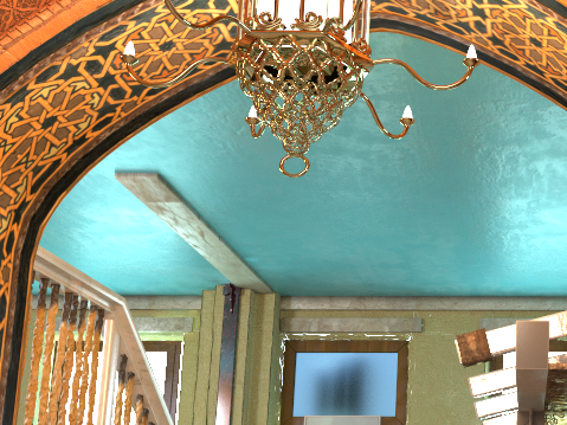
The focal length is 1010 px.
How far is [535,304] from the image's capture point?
11.9 metres

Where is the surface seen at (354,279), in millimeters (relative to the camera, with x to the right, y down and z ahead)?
(774, 753, 11763)

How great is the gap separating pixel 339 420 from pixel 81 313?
5.84 meters

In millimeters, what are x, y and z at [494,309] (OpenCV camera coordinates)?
(2468, 1128, 12042)

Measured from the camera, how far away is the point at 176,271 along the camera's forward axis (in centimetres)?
1190

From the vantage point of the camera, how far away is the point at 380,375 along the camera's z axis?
40.5ft

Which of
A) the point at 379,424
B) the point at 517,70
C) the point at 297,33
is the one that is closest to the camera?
the point at 297,33

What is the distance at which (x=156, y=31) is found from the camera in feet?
18.3

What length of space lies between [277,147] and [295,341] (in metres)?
4.96

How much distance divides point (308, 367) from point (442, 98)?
6.20 meters

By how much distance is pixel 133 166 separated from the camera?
29.0ft

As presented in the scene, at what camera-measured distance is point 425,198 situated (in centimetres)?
896

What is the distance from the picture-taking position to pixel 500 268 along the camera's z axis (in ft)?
35.7

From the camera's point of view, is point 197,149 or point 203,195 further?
point 203,195

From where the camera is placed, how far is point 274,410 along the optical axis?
12325 mm

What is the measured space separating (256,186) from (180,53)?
3292 millimetres

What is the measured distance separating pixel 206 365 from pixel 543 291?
4.04 metres

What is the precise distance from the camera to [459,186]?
8604mm

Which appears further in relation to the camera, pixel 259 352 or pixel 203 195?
pixel 259 352

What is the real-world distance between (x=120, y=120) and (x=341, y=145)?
7.59ft

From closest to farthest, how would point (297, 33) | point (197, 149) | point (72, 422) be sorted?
point (297, 33) → point (72, 422) → point (197, 149)

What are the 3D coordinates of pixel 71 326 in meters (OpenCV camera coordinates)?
(-1.27, 0.73, 6.81)

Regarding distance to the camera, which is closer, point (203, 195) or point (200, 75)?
point (200, 75)
